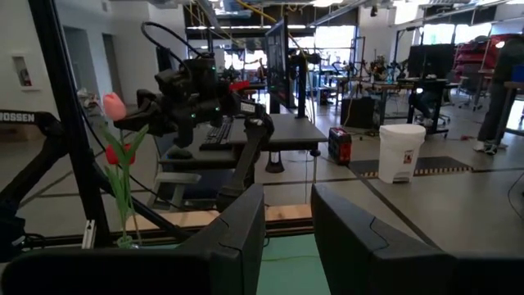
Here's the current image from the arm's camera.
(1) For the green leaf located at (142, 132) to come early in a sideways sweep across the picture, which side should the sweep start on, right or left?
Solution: left
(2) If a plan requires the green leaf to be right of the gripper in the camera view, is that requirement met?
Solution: no
